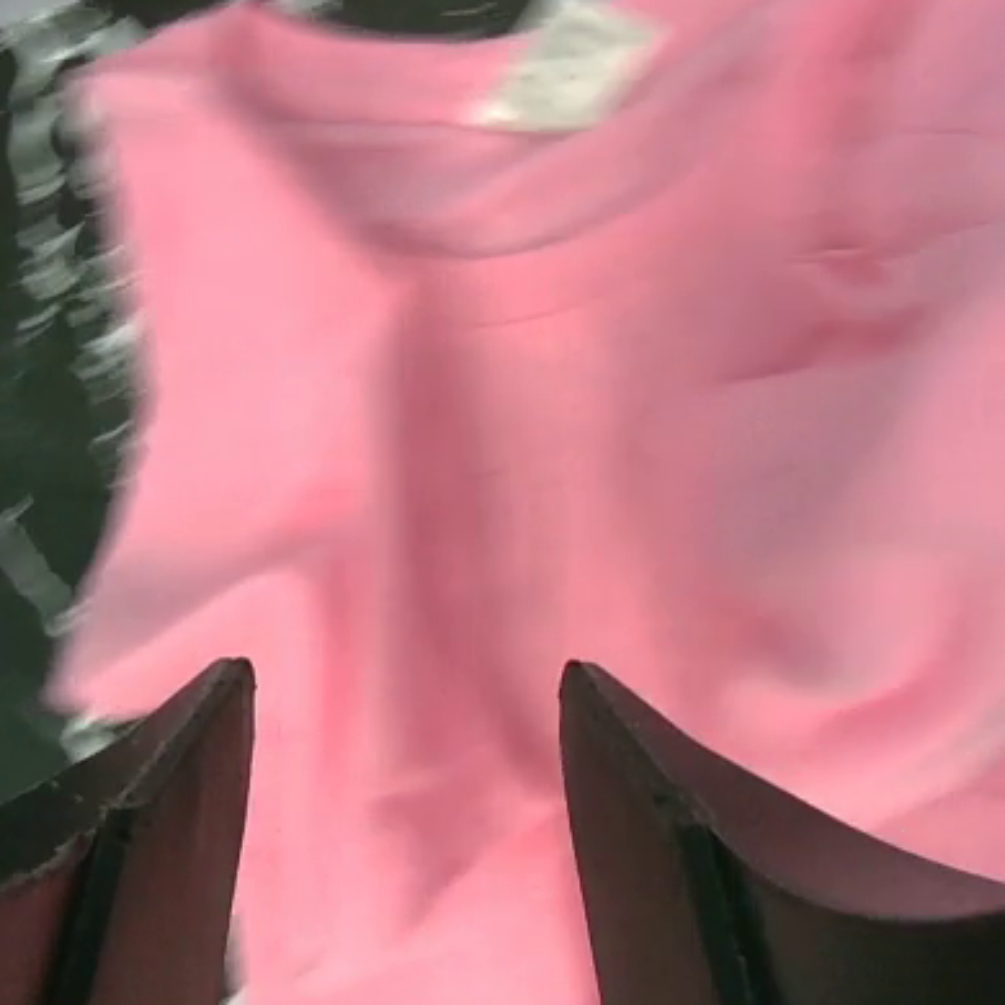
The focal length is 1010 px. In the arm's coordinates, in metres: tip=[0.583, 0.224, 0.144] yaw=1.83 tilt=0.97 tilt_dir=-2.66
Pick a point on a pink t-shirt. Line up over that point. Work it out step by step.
Pink t-shirt: pixel (761, 395)
Where the gripper would land: (547, 658)
Error right in the picture ≈ 0.053 m
Error up in the picture ≈ 0.063 m
Picture right, in the arm's axes = (cos(yaw), sin(yaw)) = (cos(1.83), sin(1.83)) = (-0.256, 0.967)
Picture up, in the arm's axes = (-sin(yaw), cos(yaw)) = (-0.967, -0.256)
Move = error right × picture right + error up × picture up = 0.053 × (-0.256, 0.967) + 0.063 × (-0.967, -0.256) = (-0.074, 0.035) m
New position = tip + move = (0.583, 0.224) + (-0.074, 0.035) = (0.509, 0.259) m
Length of the move = √((-0.074)² + 0.035²) = 0.082 m
Lined up before moving (within 0.02 m)? 0.082 ≥ 0.02, so no
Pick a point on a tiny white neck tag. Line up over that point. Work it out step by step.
Tiny white neck tag: pixel (586, 55)
Where the gripper would land: (547, 658)
Error right in the picture ≈ 0.013 m
Error up in the picture ≈ 0.156 m
Picture right, in the arm's axes = (cos(yaw), sin(yaw)) = (cos(1.83), sin(1.83)) = (-0.256, 0.967)
Picture up, in the arm's axes = (-sin(yaw), cos(yaw)) = (-0.967, -0.256)
Move = error right × picture right + error up × picture up = 0.013 × (-0.256, 0.967) + 0.156 × (-0.967, -0.256) = (-0.154, -0.027) m
New position = tip + move = (0.583, 0.224) + (-0.154, -0.027) = (0.429, 0.197) m
Length of the move = √((-0.154)² + (-0.027)²) = 0.156 m
Lined up before moving (within 0.02 m)? 0.156 ≥ 0.02, so no
